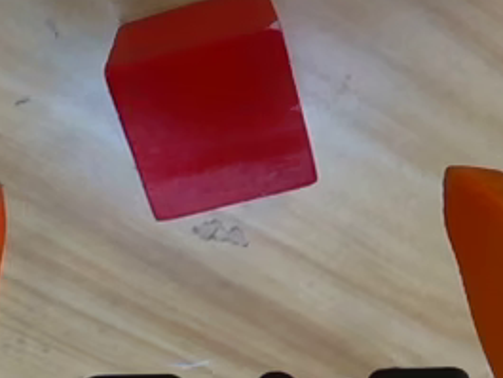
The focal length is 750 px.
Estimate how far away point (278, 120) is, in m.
0.168
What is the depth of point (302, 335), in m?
0.245
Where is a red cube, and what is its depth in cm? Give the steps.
Position in the image: (202, 86)
Opposite edges: (123, 130), (293, 82)
Size in pixels = √((293 - 123)² + (130 - 82)²) = 177 px
True size ≈ 3.9 cm
Distance = focal length × true size / size in pixels = 750 × 3.9 / 177 = 16.5 cm
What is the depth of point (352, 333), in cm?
24.4
